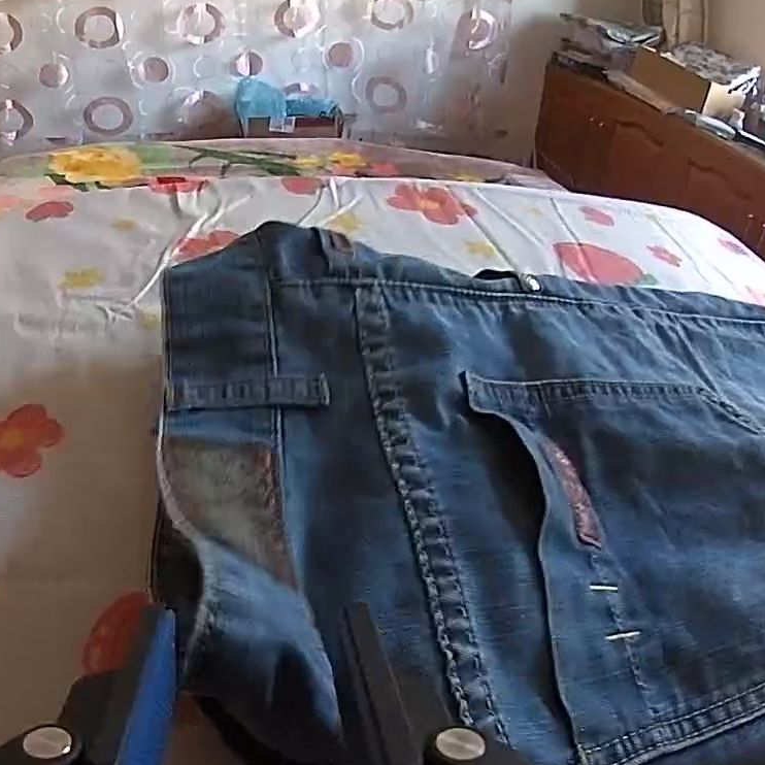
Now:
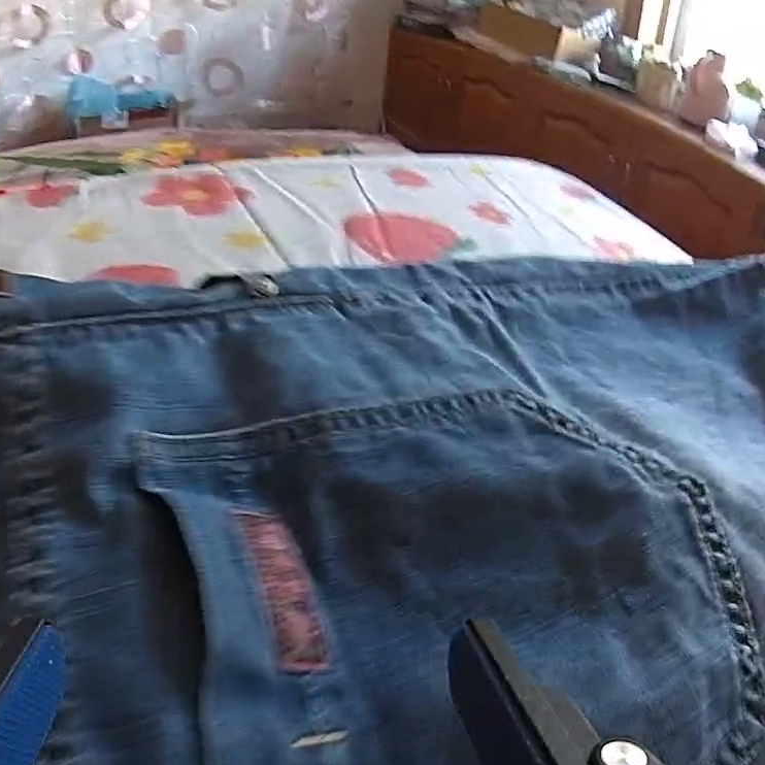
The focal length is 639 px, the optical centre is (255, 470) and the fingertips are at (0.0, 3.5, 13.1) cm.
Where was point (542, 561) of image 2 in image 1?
[728, 501]
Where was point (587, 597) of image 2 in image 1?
[758, 528]
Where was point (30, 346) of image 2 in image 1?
[378, 295]
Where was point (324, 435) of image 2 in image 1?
[586, 395]
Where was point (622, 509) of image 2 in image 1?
out of view
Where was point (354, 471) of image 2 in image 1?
[607, 423]
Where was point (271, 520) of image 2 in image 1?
[556, 446]
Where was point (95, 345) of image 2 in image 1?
[423, 304]
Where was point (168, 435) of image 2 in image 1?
[482, 377]
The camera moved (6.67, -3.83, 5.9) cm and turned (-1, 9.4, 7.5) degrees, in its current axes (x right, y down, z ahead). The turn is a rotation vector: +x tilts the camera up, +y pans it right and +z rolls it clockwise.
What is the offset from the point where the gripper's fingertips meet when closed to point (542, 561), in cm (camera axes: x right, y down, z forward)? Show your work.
Same point in image 1: (728, 501)
Lens distortion: too large to triangulate
Depth by eye ~ 15.8 cm
Right of the camera ~ 7.7 cm
Down from the camera ~ 2.4 cm
From the fingertips = (right, down, depth) - fingertips = (7.7, 2.4, 15.8) - (0.0, 3.5, 13.1) = (7.7, -1.1, 2.7) cm
If I closed now, would that point be between the fingertips? no
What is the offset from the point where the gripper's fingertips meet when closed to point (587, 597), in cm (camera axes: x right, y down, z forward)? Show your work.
Same point in image 1: (758, 528)
Lens distortion: too large to triangulate
Depth by eye ~ 15.0 cm
Right of the camera ~ 8.8 cm
Down from the camera ~ 3.4 cm
From the fingertips = (right, down, depth) - fingertips = (8.8, 3.4, 15.0) - (0.0, 3.5, 13.1) = (8.8, -0.1, 1.9) cm
If I closed now, would that point be between the fingertips? no
